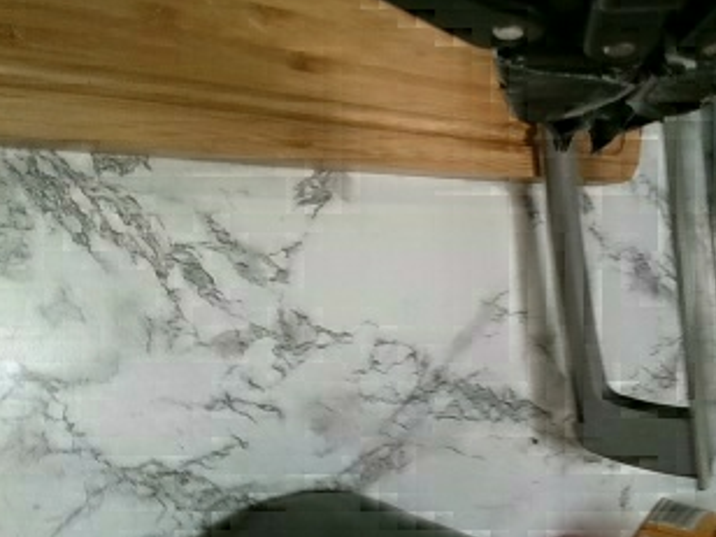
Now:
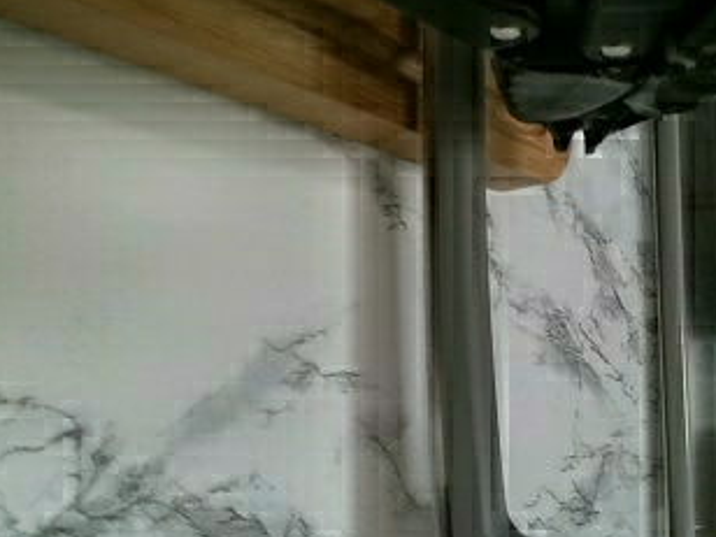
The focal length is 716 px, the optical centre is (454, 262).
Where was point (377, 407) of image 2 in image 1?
[539, 328]
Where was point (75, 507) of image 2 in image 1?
[418, 387]
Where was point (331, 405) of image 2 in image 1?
[516, 329]
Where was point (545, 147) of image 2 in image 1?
[623, 159]
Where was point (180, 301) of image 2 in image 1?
[443, 286]
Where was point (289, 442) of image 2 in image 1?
[499, 350]
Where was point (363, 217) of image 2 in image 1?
[520, 223]
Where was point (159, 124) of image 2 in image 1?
[423, 201]
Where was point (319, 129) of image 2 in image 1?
[493, 180]
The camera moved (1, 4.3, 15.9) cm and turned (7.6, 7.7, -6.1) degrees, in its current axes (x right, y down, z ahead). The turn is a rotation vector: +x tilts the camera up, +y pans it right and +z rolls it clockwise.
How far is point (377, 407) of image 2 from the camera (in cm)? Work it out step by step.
In image 1: (539, 328)
Lens distortion: small
Without the rotation = (539, 328) rotated by (-7.6, -7.7, 6.1) degrees = (430, 429)
Shift in x = 430 - 377 = 53 px
Pixels from centre = 430 - 454 = -24 px
Depth = (focal length · move right - pixels from centre · move ahead) / shift = (716 · 1 - (-24) · 15.9) / 53 = (716 - (-381.6)) / 53 = 1097.6 / 53 = 20.7 cm
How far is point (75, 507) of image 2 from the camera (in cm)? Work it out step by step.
In image 1: (418, 387)
Lens distortion: small
Without the rotation = (418, 387) rotated by (-7.6, -7.7, 6.1) degrees = (298, 481)
Shift in x = 298 - 75 = 223 px
Pixels from centre = 298 - 454 = -156 px
Depth = (focal length · move right - pixels from centre · move ahead) / shift = (716 · 1 - (-156) · 15.9) / 223 = (716 - (-2480.4)) / 223 = 3196.4 / 223 = 14.3 cm
